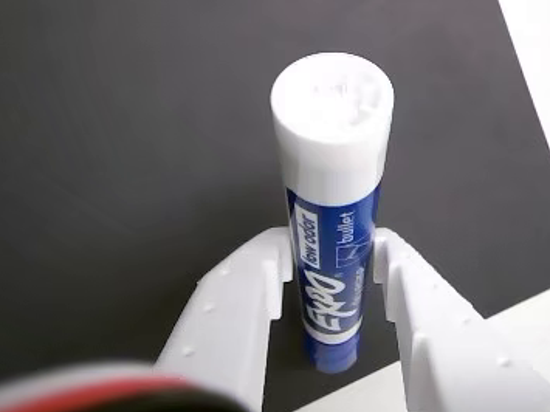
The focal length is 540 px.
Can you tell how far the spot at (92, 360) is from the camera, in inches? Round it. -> 7 in.
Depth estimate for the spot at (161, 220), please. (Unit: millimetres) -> 165 mm.
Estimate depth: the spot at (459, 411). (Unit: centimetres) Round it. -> 8 cm.
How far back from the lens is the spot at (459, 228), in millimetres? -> 171 mm.
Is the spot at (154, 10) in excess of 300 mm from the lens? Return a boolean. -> False
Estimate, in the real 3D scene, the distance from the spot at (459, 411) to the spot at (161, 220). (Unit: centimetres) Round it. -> 11 cm.
